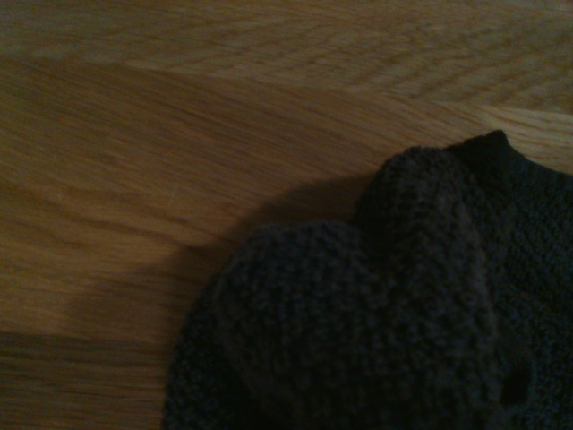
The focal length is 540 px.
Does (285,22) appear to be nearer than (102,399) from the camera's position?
No

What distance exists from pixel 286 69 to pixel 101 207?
8.8 cm

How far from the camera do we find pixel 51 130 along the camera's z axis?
19.8 centimetres

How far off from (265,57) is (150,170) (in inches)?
2.53

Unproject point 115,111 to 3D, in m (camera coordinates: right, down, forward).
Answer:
(-0.064, -0.037, 0.203)

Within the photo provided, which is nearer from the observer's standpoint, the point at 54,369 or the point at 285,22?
the point at 54,369

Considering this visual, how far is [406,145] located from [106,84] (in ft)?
0.38

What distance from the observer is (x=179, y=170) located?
19.7 centimetres

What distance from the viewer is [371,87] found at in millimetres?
215

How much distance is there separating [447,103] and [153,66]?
0.378ft

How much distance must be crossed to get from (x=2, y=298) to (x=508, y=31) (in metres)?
0.22

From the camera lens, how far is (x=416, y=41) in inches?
8.80

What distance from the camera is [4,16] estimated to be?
21.2cm

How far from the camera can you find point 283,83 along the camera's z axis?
0.21m

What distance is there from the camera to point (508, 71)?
222mm

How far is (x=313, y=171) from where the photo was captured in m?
0.20

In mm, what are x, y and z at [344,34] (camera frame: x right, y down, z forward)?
(23, -71, 222)

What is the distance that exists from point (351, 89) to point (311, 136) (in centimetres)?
2.7

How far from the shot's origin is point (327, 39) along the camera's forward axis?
220 mm

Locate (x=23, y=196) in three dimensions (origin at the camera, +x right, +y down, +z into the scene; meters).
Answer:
(-0.091, -0.005, 0.189)
